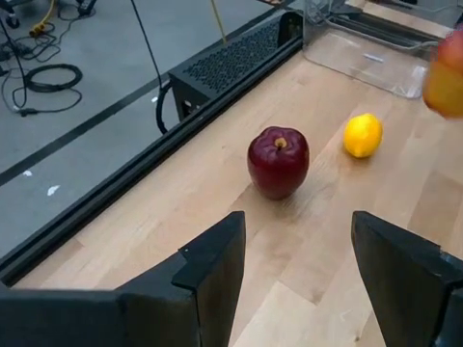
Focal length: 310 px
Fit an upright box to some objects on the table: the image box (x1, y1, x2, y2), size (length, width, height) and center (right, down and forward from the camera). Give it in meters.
- dark red apple: [247, 126, 310, 200]; [0.065, 0.056, 0.078]; [0.051, -0.001, 0.356] m
- yellow lemon: [343, 114, 383, 158]; [0.052, 0.046, 0.045]; [0.176, -0.046, 0.408] m

